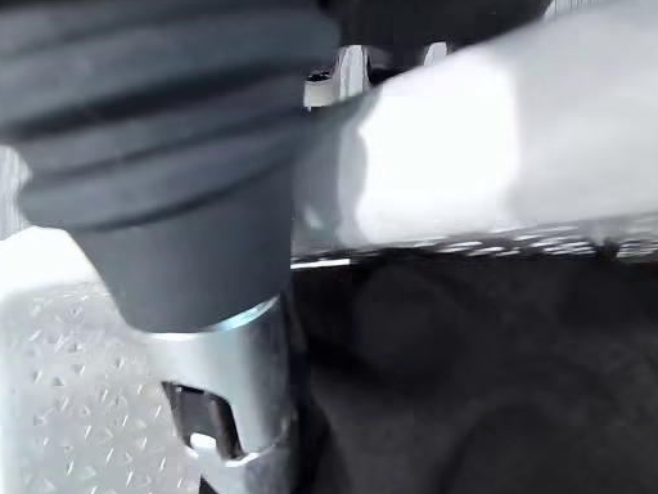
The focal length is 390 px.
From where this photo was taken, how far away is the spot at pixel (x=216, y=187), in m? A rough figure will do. 0.05 m.
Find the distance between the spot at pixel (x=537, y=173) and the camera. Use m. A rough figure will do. 0.05 m.
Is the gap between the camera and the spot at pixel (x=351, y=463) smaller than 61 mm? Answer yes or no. No.
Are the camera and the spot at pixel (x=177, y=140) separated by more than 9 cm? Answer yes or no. No.
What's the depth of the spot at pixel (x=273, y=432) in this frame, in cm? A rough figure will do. 7 cm.
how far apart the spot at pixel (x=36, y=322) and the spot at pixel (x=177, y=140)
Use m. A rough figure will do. 0.14 m.
